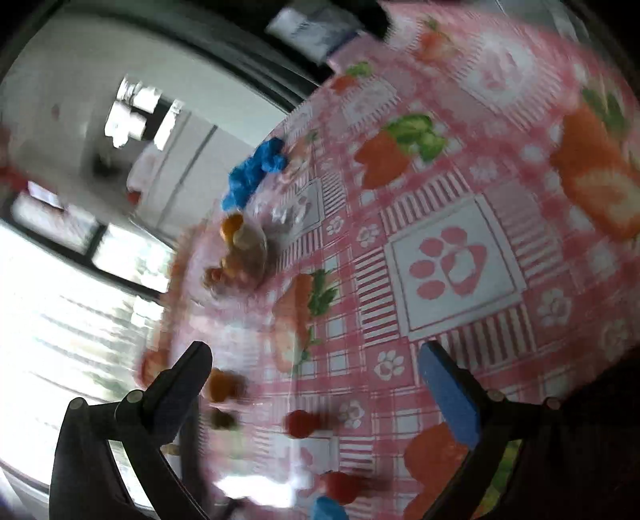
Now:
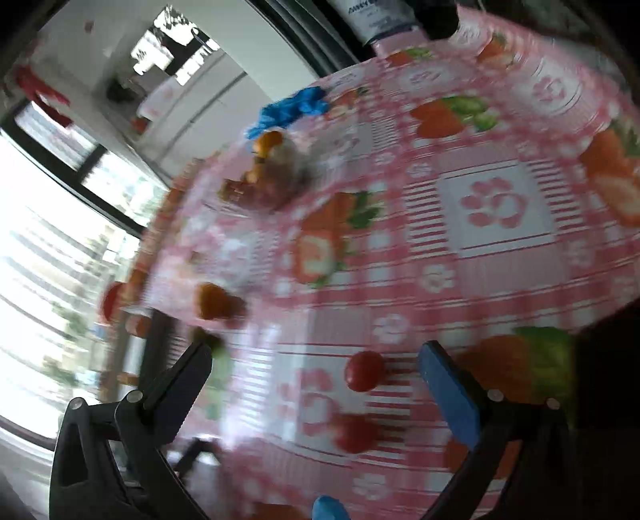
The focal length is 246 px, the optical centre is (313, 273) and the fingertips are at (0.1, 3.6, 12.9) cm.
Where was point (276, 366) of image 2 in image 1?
[274, 443]
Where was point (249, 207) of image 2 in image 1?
[229, 296]
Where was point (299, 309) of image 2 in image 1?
[282, 395]
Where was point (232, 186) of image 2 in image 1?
[212, 275]
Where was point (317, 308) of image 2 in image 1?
[294, 395]
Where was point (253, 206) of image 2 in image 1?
[232, 295]
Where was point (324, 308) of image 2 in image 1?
[299, 395]
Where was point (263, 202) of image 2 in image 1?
[240, 288]
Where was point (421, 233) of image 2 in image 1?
[373, 316]
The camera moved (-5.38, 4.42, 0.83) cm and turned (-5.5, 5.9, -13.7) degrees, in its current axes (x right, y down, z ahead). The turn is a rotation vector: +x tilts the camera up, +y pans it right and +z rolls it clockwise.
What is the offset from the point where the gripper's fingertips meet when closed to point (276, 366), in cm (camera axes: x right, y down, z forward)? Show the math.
In image 1: (274, 443)
Lens distortion: too large to triangulate
Estimated depth ≈ 16.5 cm
Right of the camera ≈ -2.7 cm
Down from the camera ≈ 6.6 cm
From the fingertips = (right, down, depth) − fingertips = (-2.7, 6.6, 16.5) − (0.1, 3.6, 12.9) = (-2.8, 3.0, 3.6) cm
Between the fingers? no
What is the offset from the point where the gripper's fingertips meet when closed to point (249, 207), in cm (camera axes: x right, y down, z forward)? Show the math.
In image 1: (229, 296)
Lens distortion: small
With the camera's turn undone = (229, 296) rotated by (5.5, -5.9, 13.7) degrees = (199, 249)
Shift in x = 199 − 249 = -50 px
Pixels from centre = 199 − 313 = -114 px
Depth = (focal length × move right − pixels from centre × move ahead) / shift = (246 × (-5.38) − (-114) × 0.83) / (-50) = (-1323.48 − (-94.62)) / (-50) = -1228.86 / (-50) = 24.6 cm
Right of the camera ≈ -6.8 cm
Down from the camera ≈ -7.0 cm
From the fingertips = (right, down, depth) − fingertips = (-6.8, -7.0, 24.6) − (0.1, 3.6, 12.9) = (-6.9, -10.6, 11.7) cm
Between the fingers? no
